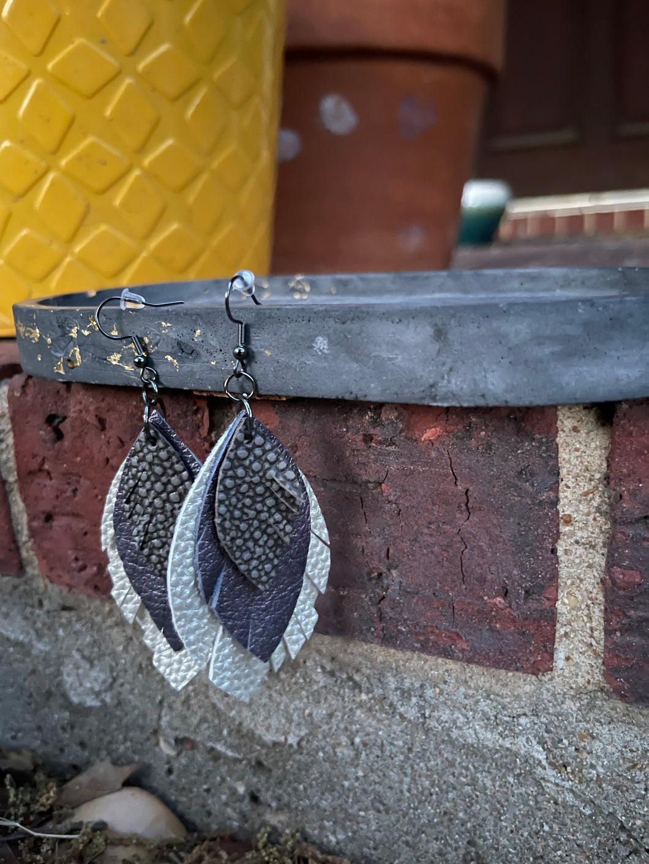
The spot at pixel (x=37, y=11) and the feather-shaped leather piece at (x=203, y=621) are 13.9 cm apart.
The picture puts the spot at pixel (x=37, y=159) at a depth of 25.5 cm.
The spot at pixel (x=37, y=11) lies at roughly 24.6 cm from the camera.
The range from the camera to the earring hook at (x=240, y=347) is 19.7 cm.
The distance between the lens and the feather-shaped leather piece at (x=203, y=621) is 19.8 cm.
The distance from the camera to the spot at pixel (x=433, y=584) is 21.5 cm.
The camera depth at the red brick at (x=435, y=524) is 21.1 cm.
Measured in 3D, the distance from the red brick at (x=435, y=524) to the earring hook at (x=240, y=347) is 5.0 cm.
